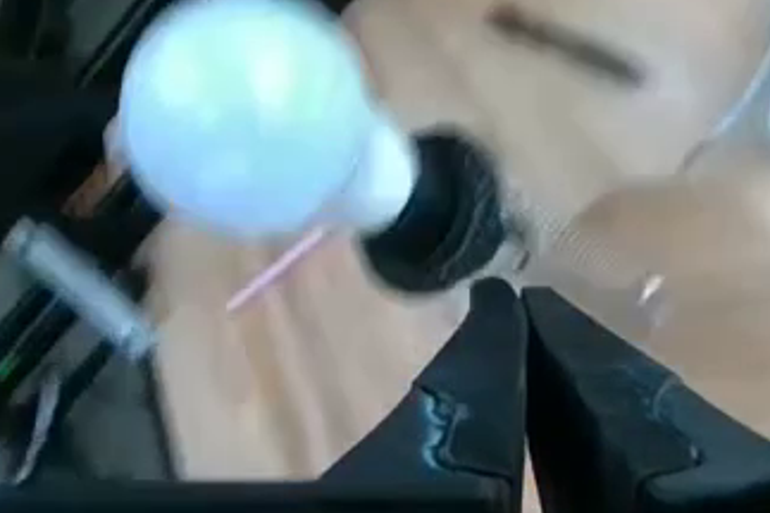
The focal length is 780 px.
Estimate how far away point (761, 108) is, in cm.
37.7
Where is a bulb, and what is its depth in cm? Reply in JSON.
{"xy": [263, 146], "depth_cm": 16.5}
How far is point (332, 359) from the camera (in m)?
0.50
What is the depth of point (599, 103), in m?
0.44
